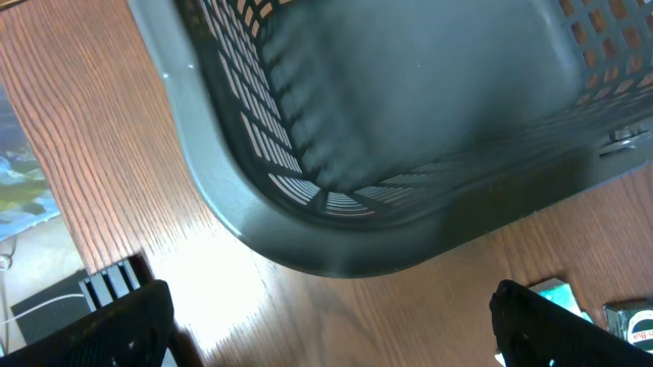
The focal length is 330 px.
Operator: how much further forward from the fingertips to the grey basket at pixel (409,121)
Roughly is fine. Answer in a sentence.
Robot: In the pointing direction, the distance still to close between the jaws and the grey basket at pixel (409,121) is 33 centimetres.
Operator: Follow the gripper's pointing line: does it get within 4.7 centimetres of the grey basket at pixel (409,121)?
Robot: No
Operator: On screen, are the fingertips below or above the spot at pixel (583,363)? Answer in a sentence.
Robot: In the 2D image, the fingertips are above the spot at pixel (583,363).
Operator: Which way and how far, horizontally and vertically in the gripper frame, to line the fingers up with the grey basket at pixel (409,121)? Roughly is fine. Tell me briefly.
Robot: Move the gripper 10 centimetres right and 4 centimetres down.
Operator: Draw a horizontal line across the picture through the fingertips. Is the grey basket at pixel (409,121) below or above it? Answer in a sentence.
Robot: The grey basket at pixel (409,121) appears above the fingertips in the picture.
